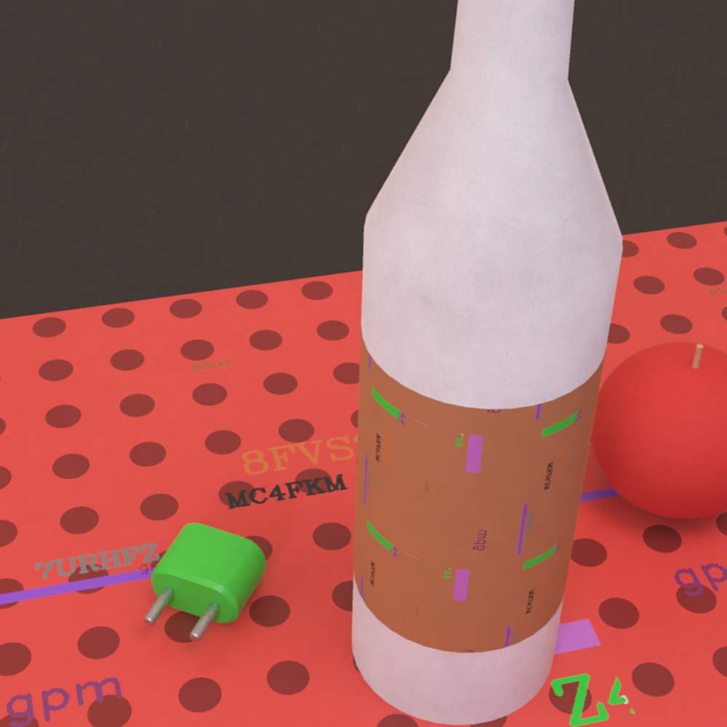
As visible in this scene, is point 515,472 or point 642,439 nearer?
point 515,472

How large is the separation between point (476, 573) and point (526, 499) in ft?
0.11

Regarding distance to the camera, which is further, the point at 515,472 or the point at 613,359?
the point at 613,359

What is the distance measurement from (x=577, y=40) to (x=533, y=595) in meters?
2.57

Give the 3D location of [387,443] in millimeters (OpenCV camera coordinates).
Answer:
(7, 25, 446)

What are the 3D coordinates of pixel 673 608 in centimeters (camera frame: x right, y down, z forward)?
(12.0, 9.5, 55.9)

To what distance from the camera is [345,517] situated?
1.942 feet

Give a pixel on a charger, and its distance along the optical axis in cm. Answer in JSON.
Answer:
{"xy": [206, 576], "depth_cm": 53.6}

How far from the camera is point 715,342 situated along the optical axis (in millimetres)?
687

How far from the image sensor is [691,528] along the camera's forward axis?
59.2cm

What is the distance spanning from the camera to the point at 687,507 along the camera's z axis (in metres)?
0.57

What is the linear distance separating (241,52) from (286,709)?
2441mm

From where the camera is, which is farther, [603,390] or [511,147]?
[603,390]

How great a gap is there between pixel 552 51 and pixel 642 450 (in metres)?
0.23

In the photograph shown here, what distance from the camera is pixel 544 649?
20.09 inches

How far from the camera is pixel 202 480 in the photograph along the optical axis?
1.991 ft

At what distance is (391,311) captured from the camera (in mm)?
414

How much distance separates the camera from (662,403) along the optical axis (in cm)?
55.7
